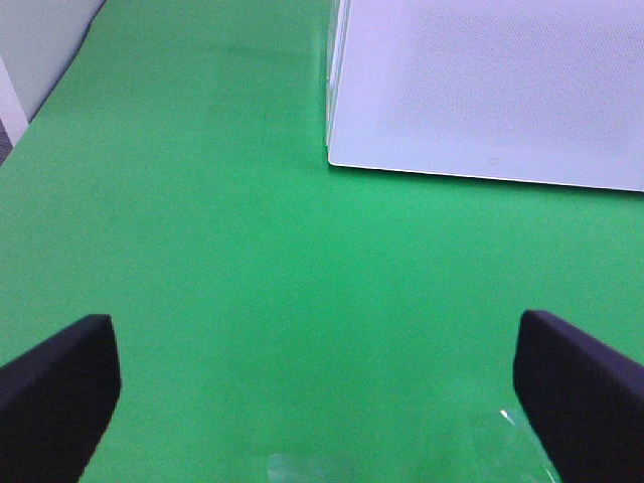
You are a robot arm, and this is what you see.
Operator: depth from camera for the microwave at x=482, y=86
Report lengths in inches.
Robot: Around 17.3 inches.
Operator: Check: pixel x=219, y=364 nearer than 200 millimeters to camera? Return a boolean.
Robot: false
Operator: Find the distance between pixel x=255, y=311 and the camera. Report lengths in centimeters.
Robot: Roughly 40.9 centimeters.
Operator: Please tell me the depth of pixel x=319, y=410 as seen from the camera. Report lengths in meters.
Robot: 0.358 meters, roughly.
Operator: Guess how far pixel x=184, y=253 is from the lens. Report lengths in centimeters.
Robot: Maybe 44.4 centimeters.
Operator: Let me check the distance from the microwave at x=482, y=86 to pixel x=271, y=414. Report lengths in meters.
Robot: I'd say 0.323 meters.
